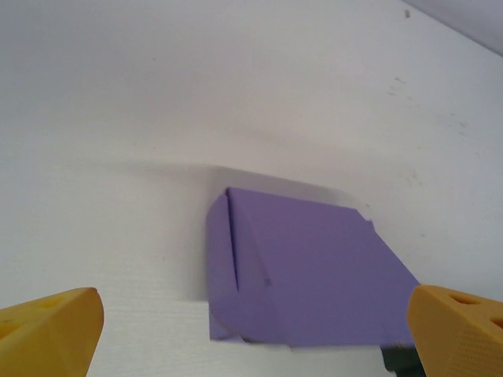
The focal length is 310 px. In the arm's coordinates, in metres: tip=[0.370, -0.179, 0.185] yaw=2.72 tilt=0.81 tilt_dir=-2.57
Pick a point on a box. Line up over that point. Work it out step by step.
Box: at (306, 274)
Going straight down, the gripper lands at: (145, 269)
Offset right in the picture ~ 0.090 m
Offset up in the picture ~ -0.001 m
Picture right, in the arm's axes = (cos(yaw), sin(yaw)) = (cos(2.72), sin(2.72)) = (-0.912, 0.409)
Picture up, in the arm's axes = (-sin(yaw), cos(yaw)) = (-0.409, -0.912)
Move = offset right * picture right + offset up * picture up = 0.090 * (-0.912, 0.409) + (-0.001) * (-0.409, -0.912) = (-0.082, 0.038) m
New position = tip + move = (0.370, -0.179) + (-0.082, 0.038) = (0.288, -0.141) m
Distance to move = sqrt((-0.082)**2 + 0.038**2) = 0.090 m
Already lined up (within 0.02 m)? 0.090 >= 0.02, so no
